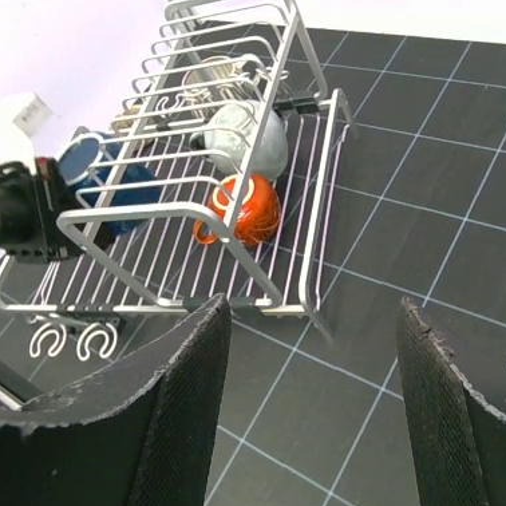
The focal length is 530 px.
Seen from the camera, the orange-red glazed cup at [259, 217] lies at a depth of 0.59 meters.
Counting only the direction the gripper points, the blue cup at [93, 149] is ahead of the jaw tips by 0.32 meters.
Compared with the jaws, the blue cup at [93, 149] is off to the left.
